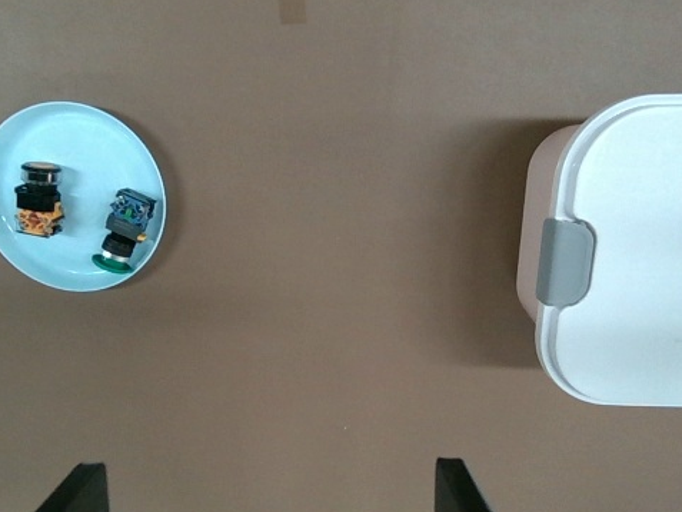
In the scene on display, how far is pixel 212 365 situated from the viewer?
0.59 meters

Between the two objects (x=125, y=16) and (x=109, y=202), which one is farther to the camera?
(x=109, y=202)

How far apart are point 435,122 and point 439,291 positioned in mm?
169

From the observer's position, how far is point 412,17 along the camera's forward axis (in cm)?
51.1

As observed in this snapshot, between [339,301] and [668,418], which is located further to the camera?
[668,418]

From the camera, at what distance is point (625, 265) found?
41.1 centimetres

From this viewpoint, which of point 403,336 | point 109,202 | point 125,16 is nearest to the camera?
point 125,16

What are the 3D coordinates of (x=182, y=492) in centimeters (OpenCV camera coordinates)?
(-18.3, 27.3, 62.3)

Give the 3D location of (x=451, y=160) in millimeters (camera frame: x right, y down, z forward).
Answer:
(106, -92, 544)

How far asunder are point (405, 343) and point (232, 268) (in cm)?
19.7

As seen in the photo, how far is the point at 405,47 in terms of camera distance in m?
0.52

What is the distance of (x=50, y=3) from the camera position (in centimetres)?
49.5

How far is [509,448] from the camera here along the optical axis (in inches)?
24.47

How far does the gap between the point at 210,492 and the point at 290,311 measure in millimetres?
241

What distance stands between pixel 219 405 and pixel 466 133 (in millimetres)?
382

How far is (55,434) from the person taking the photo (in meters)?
0.60

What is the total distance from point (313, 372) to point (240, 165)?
231 millimetres

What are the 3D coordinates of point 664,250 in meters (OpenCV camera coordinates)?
(0.232, -0.003, 0.409)

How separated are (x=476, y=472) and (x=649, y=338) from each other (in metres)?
0.28

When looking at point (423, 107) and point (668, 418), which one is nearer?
point (423, 107)

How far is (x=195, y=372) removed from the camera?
1.928 ft

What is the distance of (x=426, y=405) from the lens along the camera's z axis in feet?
1.99

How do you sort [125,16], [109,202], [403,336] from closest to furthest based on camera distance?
[125,16]
[109,202]
[403,336]
